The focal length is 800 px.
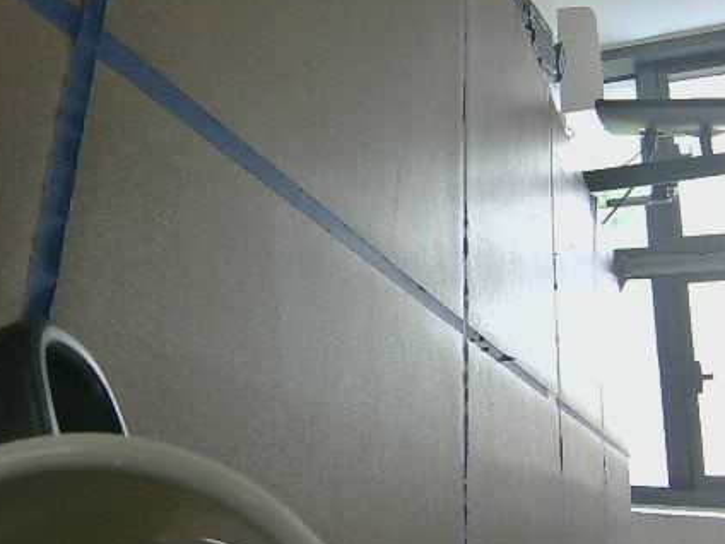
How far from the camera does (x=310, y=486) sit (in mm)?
334

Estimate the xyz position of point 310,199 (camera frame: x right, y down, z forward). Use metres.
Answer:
(-0.023, -0.032, 0.352)

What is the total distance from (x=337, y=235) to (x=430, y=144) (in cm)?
17.4

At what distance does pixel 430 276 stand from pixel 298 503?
216 millimetres

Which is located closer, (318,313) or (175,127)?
(175,127)

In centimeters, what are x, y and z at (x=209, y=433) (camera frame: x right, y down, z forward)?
(-5.1, 5.4, 26.7)

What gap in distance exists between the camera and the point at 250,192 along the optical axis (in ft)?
0.991

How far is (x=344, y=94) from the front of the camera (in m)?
0.396

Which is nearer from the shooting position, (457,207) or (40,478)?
(40,478)

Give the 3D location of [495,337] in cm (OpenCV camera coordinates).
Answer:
(10.6, 5.3, 65.5)

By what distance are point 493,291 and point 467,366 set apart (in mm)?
107

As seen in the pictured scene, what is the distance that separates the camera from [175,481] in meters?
0.150

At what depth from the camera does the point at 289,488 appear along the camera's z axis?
0.318 meters

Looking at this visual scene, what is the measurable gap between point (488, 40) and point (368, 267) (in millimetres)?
387

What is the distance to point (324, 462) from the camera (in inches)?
13.70

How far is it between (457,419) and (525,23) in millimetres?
560

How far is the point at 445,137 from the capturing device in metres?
0.564

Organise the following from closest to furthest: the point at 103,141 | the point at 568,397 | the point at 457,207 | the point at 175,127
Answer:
the point at 103,141
the point at 175,127
the point at 457,207
the point at 568,397

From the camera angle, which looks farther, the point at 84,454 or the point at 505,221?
the point at 505,221

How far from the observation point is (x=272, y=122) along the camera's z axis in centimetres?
32.4

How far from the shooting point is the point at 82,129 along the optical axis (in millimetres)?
217

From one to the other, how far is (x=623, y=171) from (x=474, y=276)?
91.3cm

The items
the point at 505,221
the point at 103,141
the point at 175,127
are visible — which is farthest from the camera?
the point at 505,221
